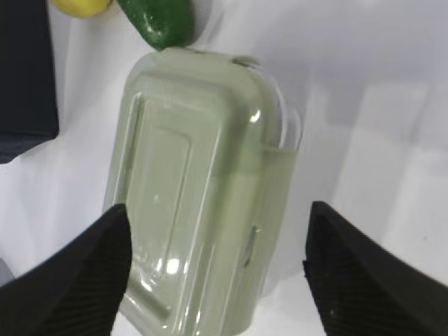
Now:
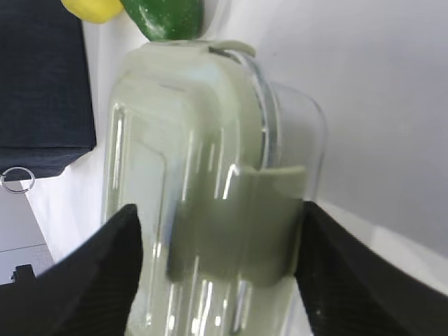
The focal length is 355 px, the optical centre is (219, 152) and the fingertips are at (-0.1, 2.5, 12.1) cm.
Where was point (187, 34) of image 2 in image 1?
[183, 41]
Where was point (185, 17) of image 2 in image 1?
[186, 27]
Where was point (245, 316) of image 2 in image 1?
[253, 251]
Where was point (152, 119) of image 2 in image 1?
[178, 109]
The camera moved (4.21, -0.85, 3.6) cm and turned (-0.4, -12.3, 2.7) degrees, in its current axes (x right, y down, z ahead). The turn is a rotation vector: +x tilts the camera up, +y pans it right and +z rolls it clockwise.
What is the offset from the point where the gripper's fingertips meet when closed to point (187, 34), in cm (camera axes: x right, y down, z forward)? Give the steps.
Match in image 1: (183, 41)
Lens distortion: small
Without the rotation = (183, 41) rotated by (0.4, 12.3, -2.7) degrees = (254, 38)
Disparity in x = 254 - 187 = 67 px
Pixels from centre = 254 - 219 = 35 px
Depth = (focal length × move right - pixels from centre × move ahead) / disparity = (355 × 4.21 - 35 × 3.6) / 67 = (1494.55 - 126) / 67 = 1368.55 / 67 = 20.4 cm
Right of the camera = (x - centre x) × depth / focal length = (187 - 219) × 20.4 / 355 = -1.8 cm
Down from the camera = (y - centre y) × depth / focal length = (34 - 152) × 20.4 / 355 = -6.8 cm
From the fingertips = (right, down, depth) - fingertips = (-1.8, -6.8, 20.4) - (-0.1, 2.5, 12.1) = (-1.7, -9.3, 8.3) cm
Is that point where the fingertips would close? no
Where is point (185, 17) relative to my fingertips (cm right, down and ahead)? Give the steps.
Match in image 1: (186, 27)
Lens distortion: small
Without the rotation = (186, 27) rotated by (0.4, 12.3, -2.7) degrees = (257, 24)
Disparity in x = 257 - 185 = 72 px
Pixels from centre = 257 - 219 = 38 px
Depth = (focal length × move right - pixels from centre × move ahead) / disparity = (355 × 4.21 - 38 × 3.6) / 72 = (1494.55 - 136.8) / 72 = 1357.75 / 72 = 18.9 cm
Right of the camera = (x - centre x) × depth / focal length = (185 - 219) × 18.9 / 355 = -1.8 cm
Down from the camera = (y - centre y) × depth / focal length = (17 - 152) × 18.9 / 355 = -7.2 cm
From the fingertips = (right, down, depth) - fingertips = (-1.8, -7.2, 18.9) - (-0.1, 2.5, 12.1) = (-1.7, -9.7, 6.8) cm
Is that point where the fingertips would close? no
